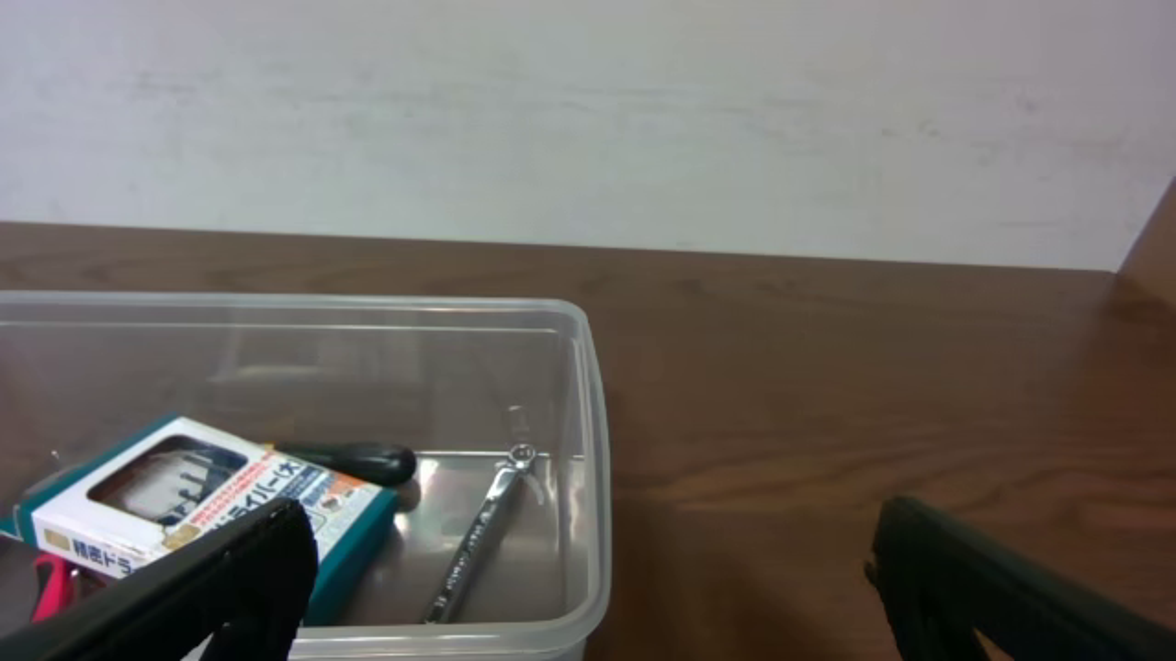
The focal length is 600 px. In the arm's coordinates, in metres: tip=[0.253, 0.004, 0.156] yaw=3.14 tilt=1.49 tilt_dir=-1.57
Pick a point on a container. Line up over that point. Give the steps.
Container: at (434, 375)
Spot straight below the gripper: below the image
Offset right in the image ~ -0.079 m
Offset up in the image ~ 0.198 m
Image right, in the arm's axes = (cos(yaw), sin(yaw)) = (cos(3.14), sin(3.14)) = (-1.000, 0.002)
Image up, in the arm's axes = (-sin(yaw), cos(yaw)) = (-0.002, -1.000)
Move = offset right * image right + offset up * image up = -0.079 * (-1.000, 0.002) + 0.198 * (-0.002, -1.000) = (0.079, -0.198) m
Target = tip + move = (0.253, 0.004) + (0.079, -0.198) = (0.332, -0.194) m
Distance to move = sqrt(0.079**2 + (-0.198)**2) = 0.213 m
Lined up before moving (within 0.02 m)? 0.213 >= 0.02, so no
